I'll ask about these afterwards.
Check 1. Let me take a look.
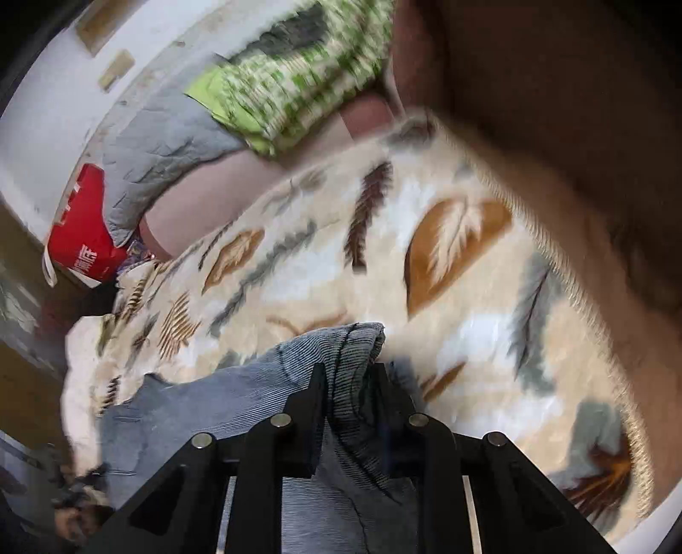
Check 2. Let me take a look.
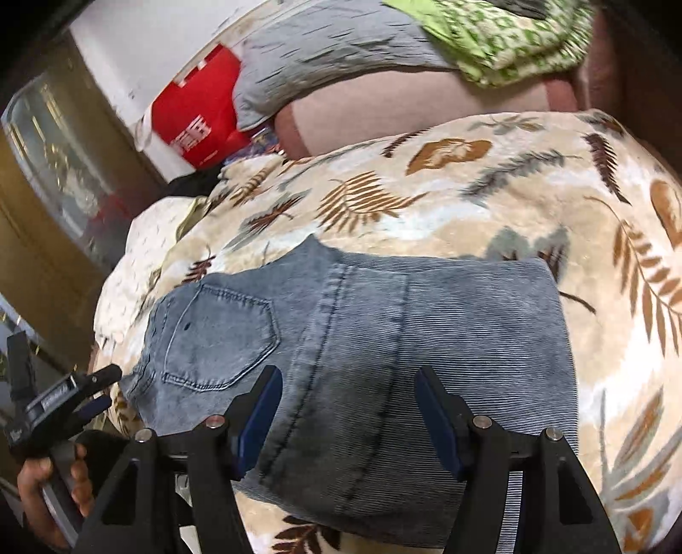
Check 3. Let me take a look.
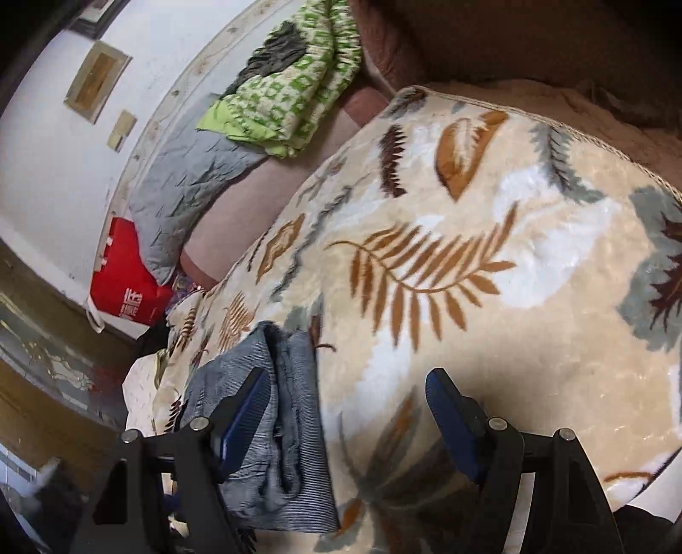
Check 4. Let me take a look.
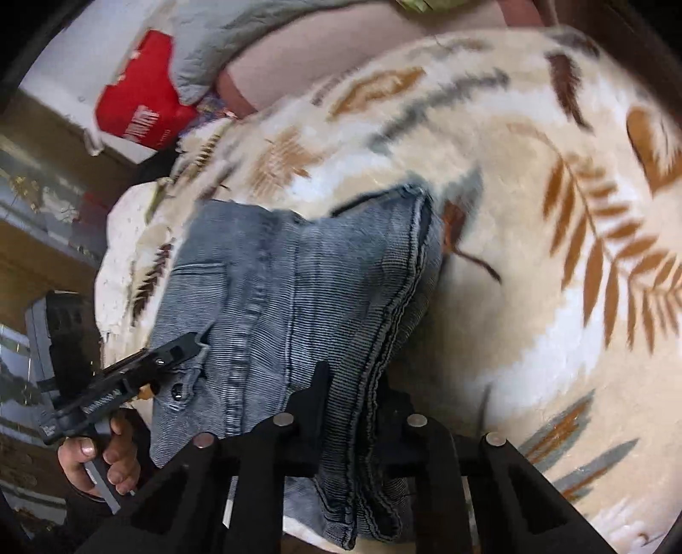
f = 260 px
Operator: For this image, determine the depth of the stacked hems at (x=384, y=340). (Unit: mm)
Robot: 105 mm
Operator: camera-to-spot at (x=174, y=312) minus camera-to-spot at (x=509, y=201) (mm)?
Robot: 54 mm
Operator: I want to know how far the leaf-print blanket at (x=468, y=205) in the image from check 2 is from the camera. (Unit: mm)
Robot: 219 mm
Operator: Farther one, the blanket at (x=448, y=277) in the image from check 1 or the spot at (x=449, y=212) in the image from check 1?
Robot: the spot at (x=449, y=212) in the image from check 1
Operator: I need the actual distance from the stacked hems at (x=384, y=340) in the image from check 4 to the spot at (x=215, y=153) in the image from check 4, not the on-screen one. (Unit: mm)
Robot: 612 mm
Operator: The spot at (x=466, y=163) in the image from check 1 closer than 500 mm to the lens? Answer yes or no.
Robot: yes
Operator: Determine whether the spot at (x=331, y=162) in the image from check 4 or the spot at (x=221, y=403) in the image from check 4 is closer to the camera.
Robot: the spot at (x=221, y=403) in the image from check 4
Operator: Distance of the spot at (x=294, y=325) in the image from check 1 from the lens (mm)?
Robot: 256 mm
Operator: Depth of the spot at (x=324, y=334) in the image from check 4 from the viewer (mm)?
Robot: 130 mm
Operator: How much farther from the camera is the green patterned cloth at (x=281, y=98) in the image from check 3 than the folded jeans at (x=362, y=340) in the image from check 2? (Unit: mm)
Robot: 242 mm
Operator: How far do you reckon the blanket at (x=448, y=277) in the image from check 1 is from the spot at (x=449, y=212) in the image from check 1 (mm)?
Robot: 91 mm
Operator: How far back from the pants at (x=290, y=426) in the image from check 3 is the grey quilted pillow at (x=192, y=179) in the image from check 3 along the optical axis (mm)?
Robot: 360 mm
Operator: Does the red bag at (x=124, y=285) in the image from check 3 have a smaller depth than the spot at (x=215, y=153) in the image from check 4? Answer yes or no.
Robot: no
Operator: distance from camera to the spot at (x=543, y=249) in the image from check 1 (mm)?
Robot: 193 mm
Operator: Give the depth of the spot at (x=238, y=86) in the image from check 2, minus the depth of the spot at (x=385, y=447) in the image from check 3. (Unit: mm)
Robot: 346 mm
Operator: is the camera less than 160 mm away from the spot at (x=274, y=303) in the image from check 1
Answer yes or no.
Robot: no
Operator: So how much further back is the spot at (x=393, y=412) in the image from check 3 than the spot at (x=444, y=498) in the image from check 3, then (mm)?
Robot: 53 mm
